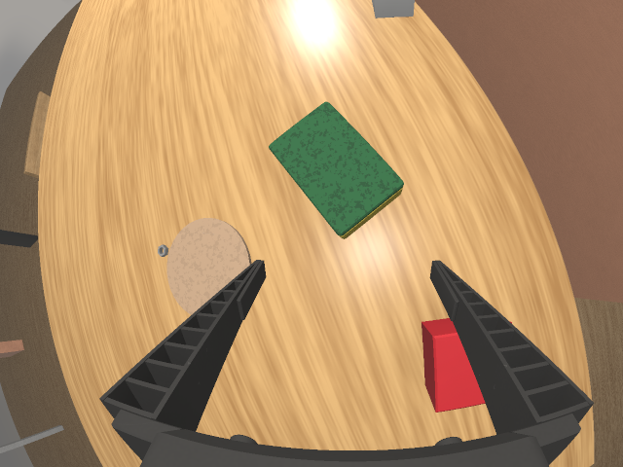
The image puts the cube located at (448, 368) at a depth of 14.4 centimetres.
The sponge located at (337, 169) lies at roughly 19.8 centimetres from the camera.
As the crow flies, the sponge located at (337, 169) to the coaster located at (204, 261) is 13.3 centimetres.
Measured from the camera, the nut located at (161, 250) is 25.3 centimetres away.
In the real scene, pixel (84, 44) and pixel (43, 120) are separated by 205.9 centimetres, point to point.
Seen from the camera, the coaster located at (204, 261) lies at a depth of 23.8 centimetres.
